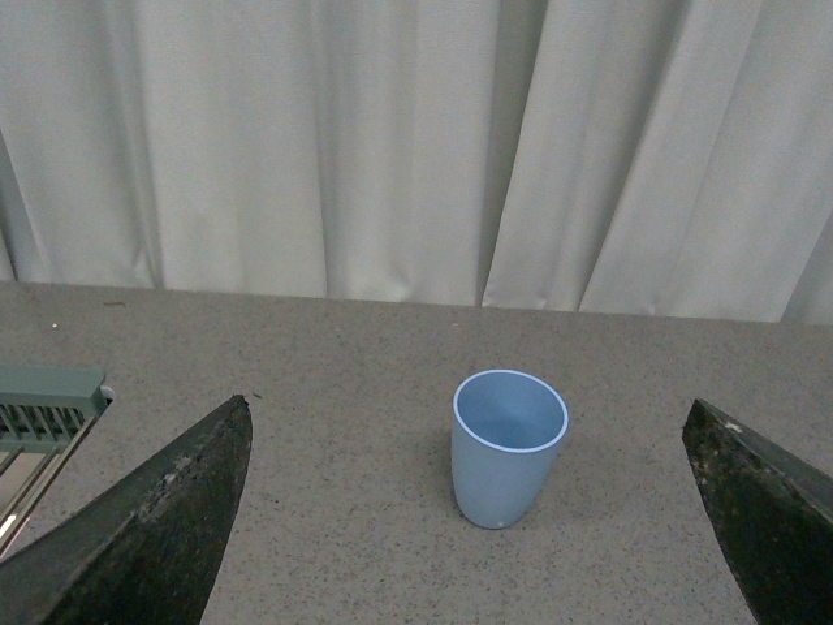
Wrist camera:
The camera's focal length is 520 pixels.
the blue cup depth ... 16 inches.
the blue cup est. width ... 3 inches.
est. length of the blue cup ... 4 inches.
